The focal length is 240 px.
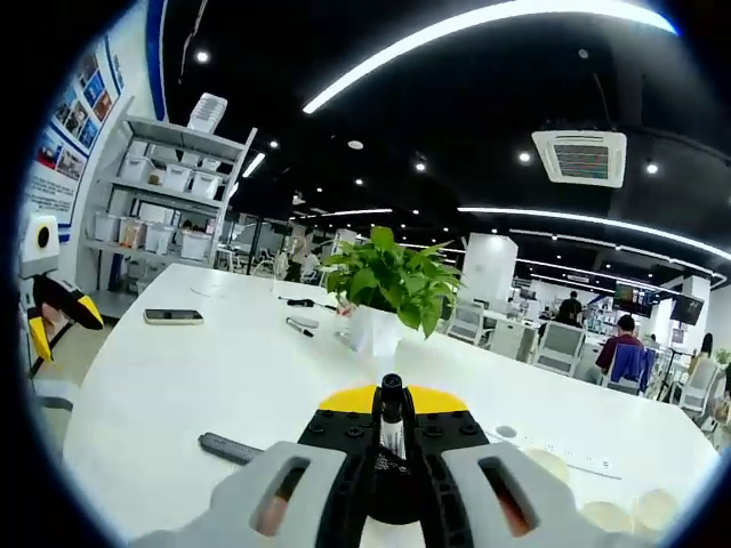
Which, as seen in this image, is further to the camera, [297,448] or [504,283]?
[504,283]

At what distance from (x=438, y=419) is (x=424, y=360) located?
2.062 feet

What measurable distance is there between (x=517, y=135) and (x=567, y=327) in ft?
6.965

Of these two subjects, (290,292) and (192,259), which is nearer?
(290,292)

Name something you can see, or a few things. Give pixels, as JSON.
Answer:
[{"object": "whiteboard marker", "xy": [392, 424]}]

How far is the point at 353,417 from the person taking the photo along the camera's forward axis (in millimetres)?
74

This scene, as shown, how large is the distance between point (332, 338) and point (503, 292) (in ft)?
14.829

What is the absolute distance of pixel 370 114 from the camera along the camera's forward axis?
7.886 feet

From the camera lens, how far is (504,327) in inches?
109.91

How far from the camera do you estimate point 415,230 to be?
16.081 feet

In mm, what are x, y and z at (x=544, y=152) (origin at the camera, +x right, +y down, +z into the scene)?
(1589, -1255, 1741)

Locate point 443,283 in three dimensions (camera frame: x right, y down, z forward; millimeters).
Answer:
(154, 12, 603)

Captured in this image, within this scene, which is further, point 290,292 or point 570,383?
point 290,292

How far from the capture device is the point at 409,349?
2.437ft

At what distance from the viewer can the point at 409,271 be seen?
1.932 ft

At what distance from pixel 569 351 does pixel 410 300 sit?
7.717ft

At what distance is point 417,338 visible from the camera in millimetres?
923

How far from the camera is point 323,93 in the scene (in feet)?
5.971
